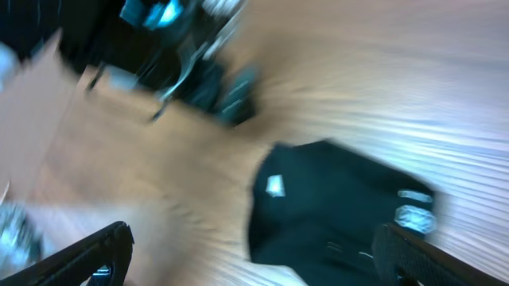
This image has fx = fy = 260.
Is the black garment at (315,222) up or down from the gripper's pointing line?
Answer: down
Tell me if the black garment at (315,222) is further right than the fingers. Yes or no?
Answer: Yes.
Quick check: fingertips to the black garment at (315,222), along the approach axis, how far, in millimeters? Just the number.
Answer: 220
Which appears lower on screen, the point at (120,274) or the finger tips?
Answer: The point at (120,274).
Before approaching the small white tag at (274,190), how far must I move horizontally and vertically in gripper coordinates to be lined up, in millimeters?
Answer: right by 34 and down by 172
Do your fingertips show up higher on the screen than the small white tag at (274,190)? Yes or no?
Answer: No.
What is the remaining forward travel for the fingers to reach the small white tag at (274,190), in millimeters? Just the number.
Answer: 274
